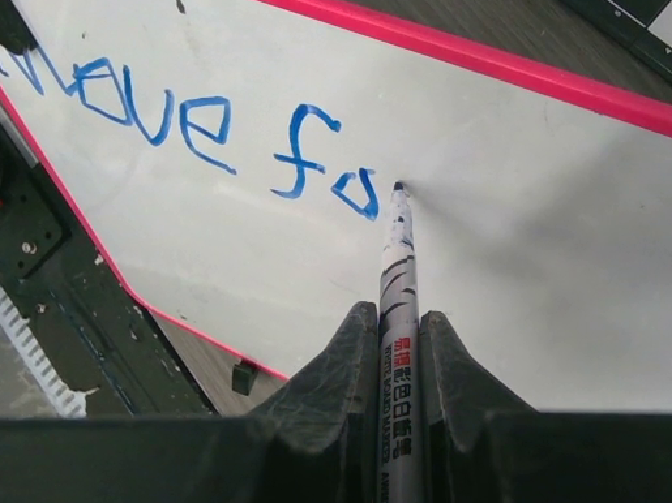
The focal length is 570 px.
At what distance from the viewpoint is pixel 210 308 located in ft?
1.238

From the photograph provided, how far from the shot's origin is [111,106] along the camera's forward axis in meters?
0.252

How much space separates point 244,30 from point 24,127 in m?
0.195

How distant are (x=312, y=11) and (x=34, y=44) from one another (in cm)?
15.1

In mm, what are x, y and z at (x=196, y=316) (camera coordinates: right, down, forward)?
(-93, 44, 400)

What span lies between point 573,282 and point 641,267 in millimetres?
24

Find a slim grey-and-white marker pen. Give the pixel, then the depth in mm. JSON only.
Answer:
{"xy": [398, 273], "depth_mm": 142}

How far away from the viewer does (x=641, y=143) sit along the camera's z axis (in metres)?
0.127

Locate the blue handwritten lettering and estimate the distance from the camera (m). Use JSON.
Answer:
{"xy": [188, 120], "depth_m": 0.227}

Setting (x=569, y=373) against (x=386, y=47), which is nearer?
(x=386, y=47)

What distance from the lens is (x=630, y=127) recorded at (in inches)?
4.93

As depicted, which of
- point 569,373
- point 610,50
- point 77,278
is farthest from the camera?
point 77,278

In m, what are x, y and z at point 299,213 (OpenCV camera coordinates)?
(-0.014, -0.016, 0.233)

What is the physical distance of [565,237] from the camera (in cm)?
16.1

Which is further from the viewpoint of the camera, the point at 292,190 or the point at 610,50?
the point at 610,50

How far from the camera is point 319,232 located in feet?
0.772

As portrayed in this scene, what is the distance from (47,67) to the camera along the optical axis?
257 millimetres

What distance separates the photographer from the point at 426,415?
97 millimetres

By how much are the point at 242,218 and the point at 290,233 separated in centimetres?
2.7
